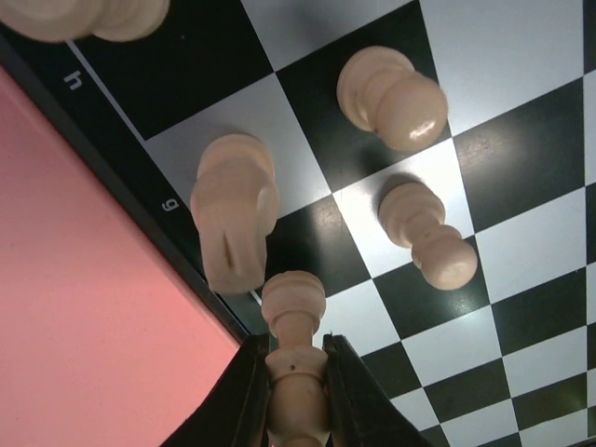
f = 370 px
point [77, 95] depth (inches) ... 2.9
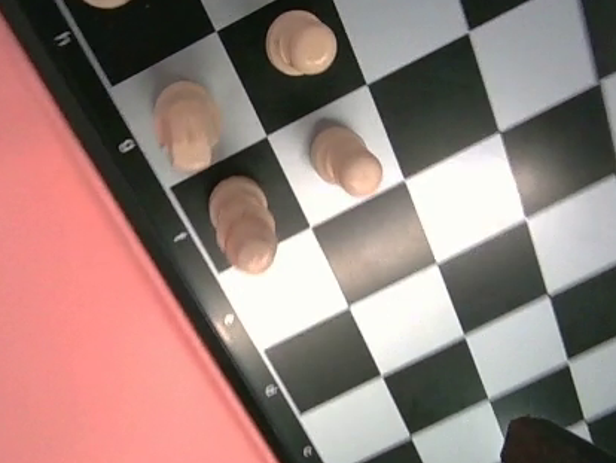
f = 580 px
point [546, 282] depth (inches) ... 8.1
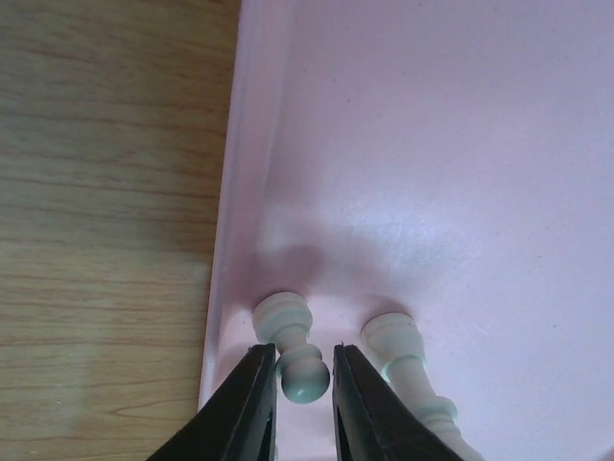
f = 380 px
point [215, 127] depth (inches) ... 3.1
